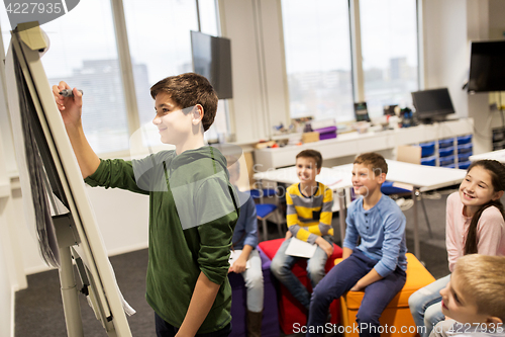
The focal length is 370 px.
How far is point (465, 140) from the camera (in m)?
4.809
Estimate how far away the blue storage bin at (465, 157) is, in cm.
482.6
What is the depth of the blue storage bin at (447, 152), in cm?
471.1
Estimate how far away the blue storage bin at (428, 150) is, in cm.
456.6
